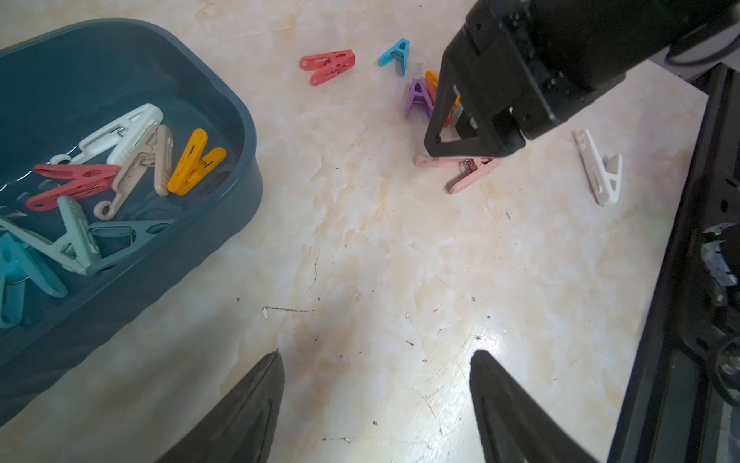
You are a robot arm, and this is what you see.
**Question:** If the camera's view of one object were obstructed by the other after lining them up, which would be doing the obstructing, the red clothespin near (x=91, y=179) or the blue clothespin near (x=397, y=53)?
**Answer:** The red clothespin

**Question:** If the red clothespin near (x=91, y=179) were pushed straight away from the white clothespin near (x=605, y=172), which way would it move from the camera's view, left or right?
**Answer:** Left

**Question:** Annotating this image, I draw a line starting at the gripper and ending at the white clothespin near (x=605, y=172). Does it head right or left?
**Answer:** Right

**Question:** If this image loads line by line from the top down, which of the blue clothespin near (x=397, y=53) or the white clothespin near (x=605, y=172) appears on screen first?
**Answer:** The blue clothespin

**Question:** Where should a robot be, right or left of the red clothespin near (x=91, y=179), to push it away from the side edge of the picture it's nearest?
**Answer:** Left

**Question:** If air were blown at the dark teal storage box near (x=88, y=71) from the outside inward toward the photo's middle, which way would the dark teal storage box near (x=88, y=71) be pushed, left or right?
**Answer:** Right

